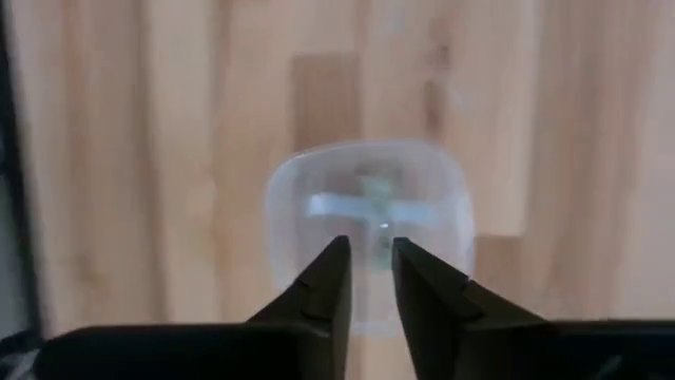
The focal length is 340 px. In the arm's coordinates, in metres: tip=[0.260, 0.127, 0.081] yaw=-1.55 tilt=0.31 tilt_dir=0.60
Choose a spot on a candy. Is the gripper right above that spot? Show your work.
Candy: at (371, 198)
Going straight down, the gripper lands at: (388, 207)
Gap right in the image ≈ -0.010 m
Gap up in the image ≈ 0.005 m
Image right, in the arm's axes = (cos(yaw), sin(yaw)) = (cos(-1.55), sin(-1.55)) = (0.021, -1.000)
Image up, in the arm's axes = (-sin(yaw), cos(yaw)) = (1.000, 0.021)
Move = gap right × image right + gap up × image up = -0.010 × (0.021, -1.000) + 0.005 × (1.000, 0.021) = (0.005, 0.010) m
New position = tip + move = (0.260, 0.127) + (0.005, 0.010) = (0.265, 0.137) m
Distance to move = √(0.005² + 0.010²) = 0.011 m
Lined up (within 0.02 m)? 0.011 < 0.02, so yes
